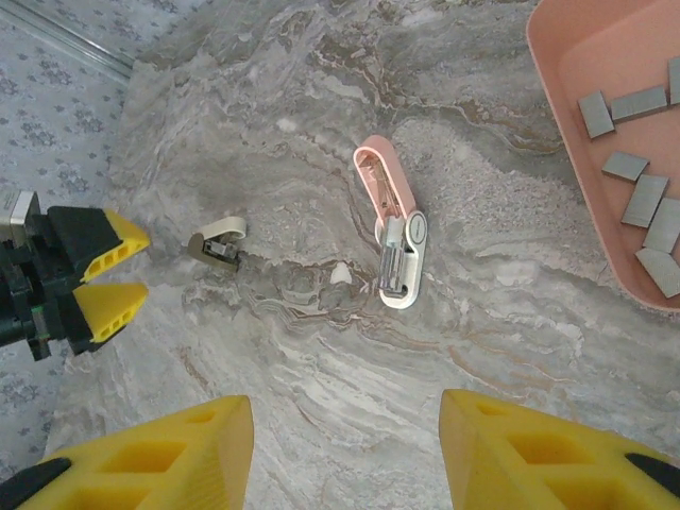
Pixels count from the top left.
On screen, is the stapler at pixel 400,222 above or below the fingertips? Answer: Above
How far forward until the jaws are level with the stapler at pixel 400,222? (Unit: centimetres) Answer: 19.1 cm
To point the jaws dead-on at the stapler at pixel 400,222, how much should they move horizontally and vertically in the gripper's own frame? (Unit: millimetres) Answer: Right by 39 mm, down by 27 mm
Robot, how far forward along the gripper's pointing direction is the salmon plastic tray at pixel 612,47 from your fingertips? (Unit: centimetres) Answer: 19.7 cm
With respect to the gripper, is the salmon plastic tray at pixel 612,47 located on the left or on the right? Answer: Right
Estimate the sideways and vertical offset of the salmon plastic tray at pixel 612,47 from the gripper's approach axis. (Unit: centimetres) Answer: Right by 15.7 cm, up by 8.0 cm
